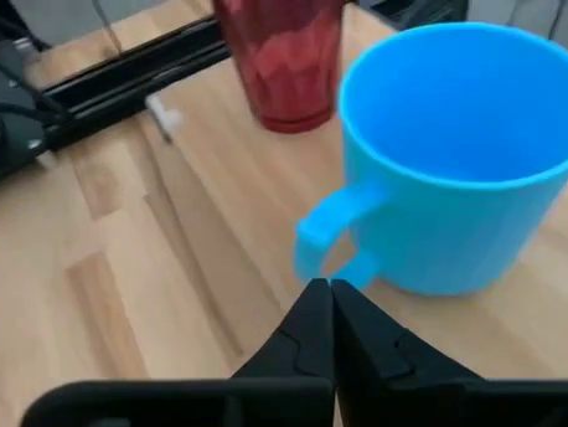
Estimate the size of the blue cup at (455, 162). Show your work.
Actual size ≈ 11.2 cm
Endpoints: (415, 292), (498, 27)
Size in pixels = √((498 - 415)² + (292 - 27)²) = 278 px
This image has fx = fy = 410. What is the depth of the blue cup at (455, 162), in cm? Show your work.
Distance from the camera = focal length × actual size / size in pixels = 410 × 11.2 / 278 = 16.5 cm
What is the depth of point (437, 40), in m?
0.163
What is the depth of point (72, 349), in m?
0.252
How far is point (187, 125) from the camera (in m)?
0.292
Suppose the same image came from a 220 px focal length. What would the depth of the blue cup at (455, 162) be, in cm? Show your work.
Distance from the camera = focal length × actual size / size in pixels = 220 × 11.2 / 278 = 8.9 cm
